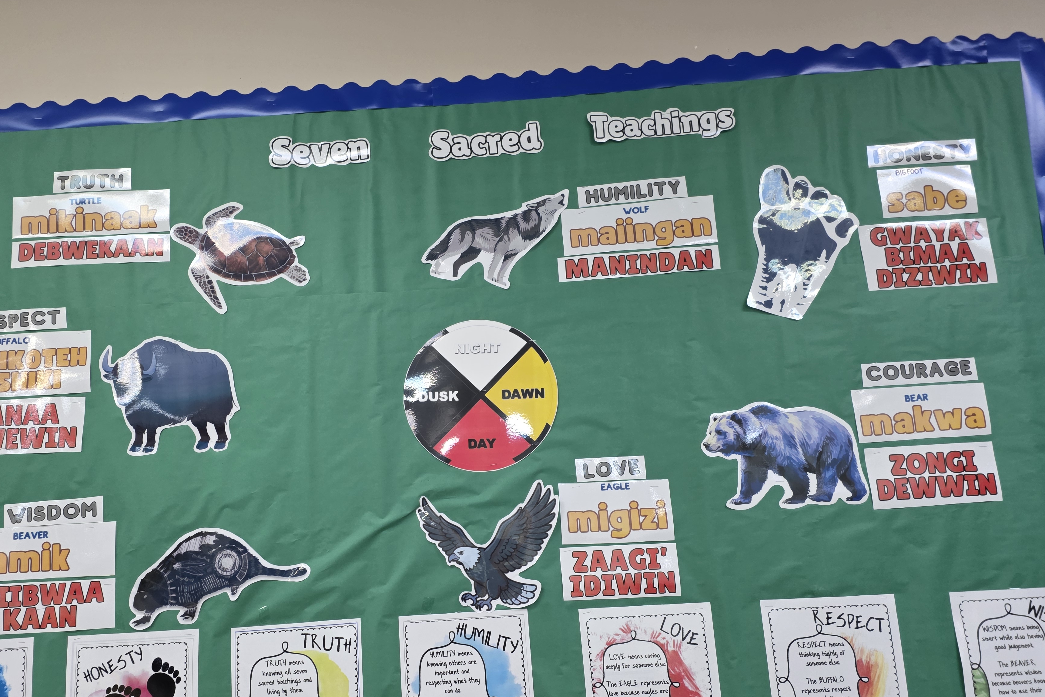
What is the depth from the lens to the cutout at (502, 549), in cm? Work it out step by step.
Edge pixels: (416, 512), (557, 512)
Real span parallel to the image plane ≈ 23.7 cm
Span in the image = 557 − 416 = 141 px
Focal length ≈ 810 px
Distance from the camera = focal length × real span / span in the image = 810 × 23.7 / 141 = 136.1 cm
